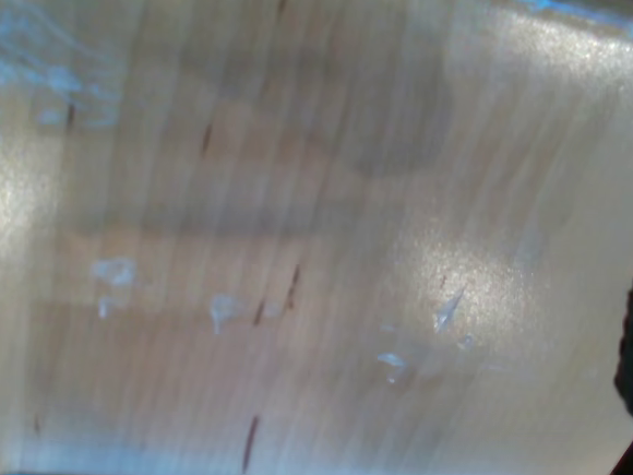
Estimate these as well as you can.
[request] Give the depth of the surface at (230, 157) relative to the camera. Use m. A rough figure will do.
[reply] about 0.09 m
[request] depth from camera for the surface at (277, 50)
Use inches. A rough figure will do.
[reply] about 3 in
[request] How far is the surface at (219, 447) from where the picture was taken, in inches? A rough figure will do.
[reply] about 5 in
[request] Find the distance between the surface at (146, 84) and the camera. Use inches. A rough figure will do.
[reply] about 3 in
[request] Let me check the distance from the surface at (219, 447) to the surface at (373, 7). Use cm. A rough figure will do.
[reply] about 8 cm
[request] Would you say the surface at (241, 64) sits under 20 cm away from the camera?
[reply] yes
